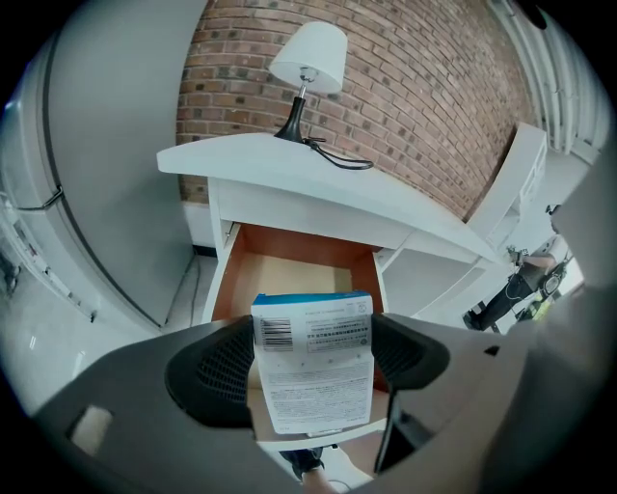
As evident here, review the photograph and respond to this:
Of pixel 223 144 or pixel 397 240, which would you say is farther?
pixel 397 240

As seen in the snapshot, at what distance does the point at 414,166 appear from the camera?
2.239 ft

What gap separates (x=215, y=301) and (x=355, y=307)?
0.606 ft

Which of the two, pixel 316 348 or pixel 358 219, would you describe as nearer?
pixel 316 348

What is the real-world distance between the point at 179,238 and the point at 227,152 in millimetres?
787

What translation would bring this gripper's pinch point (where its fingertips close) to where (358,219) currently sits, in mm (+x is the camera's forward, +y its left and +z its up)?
(92, -58, 92)

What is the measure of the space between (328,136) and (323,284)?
2.033 ft

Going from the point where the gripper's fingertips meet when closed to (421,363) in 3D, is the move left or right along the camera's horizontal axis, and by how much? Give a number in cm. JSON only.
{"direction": "right", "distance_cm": 3.5}

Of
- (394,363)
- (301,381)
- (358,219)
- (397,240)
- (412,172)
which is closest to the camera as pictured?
(394,363)

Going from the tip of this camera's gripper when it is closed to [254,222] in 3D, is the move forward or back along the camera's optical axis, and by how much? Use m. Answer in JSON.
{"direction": "forward", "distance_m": 0.077}

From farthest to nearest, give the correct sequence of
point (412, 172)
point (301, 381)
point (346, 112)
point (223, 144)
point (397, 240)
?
point (412, 172), point (346, 112), point (397, 240), point (223, 144), point (301, 381)

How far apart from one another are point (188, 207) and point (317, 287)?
0.81 m

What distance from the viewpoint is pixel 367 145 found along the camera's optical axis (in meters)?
0.60

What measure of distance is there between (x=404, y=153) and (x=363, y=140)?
25.8cm

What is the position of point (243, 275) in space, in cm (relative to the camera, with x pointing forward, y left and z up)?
(29.7, 14.8, -6.4)

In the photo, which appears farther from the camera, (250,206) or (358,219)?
(358,219)

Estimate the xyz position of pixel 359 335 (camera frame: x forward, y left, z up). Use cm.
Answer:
(8.3, -3.0, -5.7)

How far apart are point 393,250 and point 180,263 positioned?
3.127 feet

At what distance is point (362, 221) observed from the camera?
0.672ft

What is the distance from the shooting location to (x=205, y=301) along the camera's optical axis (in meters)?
0.64

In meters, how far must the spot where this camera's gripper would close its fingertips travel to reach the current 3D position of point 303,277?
0.23

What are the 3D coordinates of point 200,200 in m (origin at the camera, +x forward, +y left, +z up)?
(0.653, 0.598, 0.247)

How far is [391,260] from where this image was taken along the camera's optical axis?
0.28 metres

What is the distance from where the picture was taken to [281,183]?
0.10 meters

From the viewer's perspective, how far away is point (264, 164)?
0.11m

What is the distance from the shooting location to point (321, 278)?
0.35 m

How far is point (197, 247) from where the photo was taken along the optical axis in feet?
2.57
